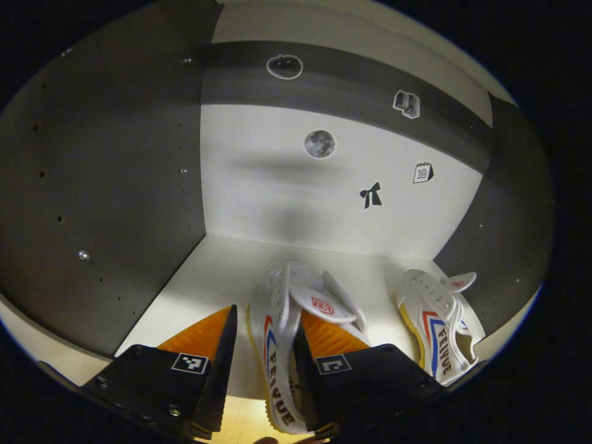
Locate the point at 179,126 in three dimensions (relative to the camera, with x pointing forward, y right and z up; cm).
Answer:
(14.5, -10.9, 10.8)

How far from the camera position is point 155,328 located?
0.120 meters

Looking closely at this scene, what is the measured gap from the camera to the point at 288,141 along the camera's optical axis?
20.7 cm

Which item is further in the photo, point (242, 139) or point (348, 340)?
point (242, 139)

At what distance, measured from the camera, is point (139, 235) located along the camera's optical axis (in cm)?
12.3

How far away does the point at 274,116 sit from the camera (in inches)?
7.32

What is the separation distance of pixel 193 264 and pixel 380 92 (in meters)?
0.331

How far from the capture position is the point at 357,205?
0.877 feet

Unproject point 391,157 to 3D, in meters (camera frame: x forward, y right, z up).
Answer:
(0.219, 0.125, 0.092)

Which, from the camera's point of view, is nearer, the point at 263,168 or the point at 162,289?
the point at 162,289

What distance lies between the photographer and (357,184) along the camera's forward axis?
246mm

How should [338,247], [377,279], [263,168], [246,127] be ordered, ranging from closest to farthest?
[246,127], [263,168], [377,279], [338,247]

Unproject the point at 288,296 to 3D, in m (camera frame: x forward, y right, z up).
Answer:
(0.128, -0.004, -0.058)

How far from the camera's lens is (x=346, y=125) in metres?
0.194

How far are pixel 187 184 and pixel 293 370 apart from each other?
0.228 metres

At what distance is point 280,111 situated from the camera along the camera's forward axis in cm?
18.2

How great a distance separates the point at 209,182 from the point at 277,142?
109 millimetres

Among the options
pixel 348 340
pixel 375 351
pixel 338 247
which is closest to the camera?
pixel 375 351

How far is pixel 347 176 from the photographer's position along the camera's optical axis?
0.782 ft

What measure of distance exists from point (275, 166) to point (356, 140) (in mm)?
104

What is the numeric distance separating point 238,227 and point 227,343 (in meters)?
0.224

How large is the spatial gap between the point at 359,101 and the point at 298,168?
12.1 centimetres

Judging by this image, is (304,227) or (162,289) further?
(304,227)
